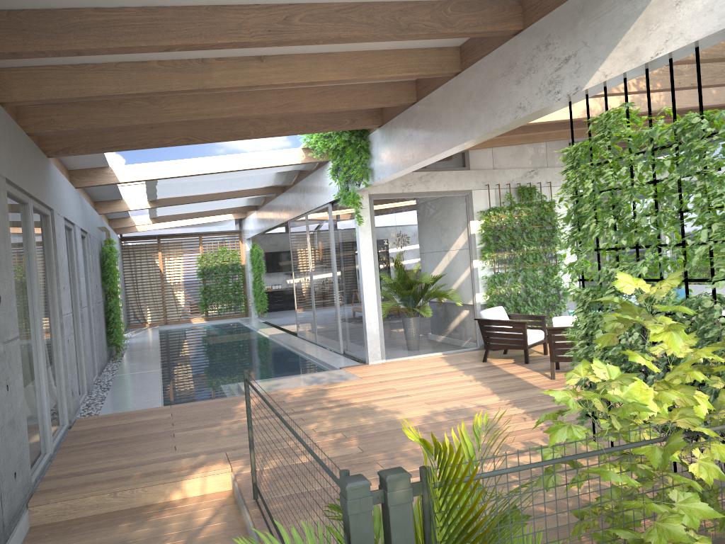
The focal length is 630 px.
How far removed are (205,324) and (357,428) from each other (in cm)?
1607

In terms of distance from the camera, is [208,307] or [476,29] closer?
[476,29]

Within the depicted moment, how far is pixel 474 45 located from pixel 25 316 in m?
4.81

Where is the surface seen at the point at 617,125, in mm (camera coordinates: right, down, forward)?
(1757, -1006, 4322)

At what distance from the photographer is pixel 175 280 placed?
22.4 meters

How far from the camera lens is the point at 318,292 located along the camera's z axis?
12518 millimetres

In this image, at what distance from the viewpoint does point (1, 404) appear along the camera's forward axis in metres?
4.21

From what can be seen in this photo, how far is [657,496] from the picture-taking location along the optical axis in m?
2.94

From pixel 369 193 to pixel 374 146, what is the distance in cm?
117

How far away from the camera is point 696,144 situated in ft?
12.4

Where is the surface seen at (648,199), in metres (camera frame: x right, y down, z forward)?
(1.83, -0.46, 4.01)

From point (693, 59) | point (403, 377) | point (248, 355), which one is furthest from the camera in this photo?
point (248, 355)

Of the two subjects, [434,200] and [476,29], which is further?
[434,200]

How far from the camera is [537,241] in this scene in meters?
10.6

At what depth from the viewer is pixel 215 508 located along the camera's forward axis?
4742 millimetres

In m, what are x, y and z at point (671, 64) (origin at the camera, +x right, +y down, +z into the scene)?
(1.92, -1.28, 3.89)

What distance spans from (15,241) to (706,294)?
210 inches

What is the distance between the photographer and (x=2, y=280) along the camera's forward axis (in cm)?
451

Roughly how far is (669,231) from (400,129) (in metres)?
4.45

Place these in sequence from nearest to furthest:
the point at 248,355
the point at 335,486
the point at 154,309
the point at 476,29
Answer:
1. the point at 335,486
2. the point at 476,29
3. the point at 248,355
4. the point at 154,309

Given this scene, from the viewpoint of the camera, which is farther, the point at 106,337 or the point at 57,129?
the point at 106,337

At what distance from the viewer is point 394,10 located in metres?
4.86

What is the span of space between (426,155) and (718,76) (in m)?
3.63
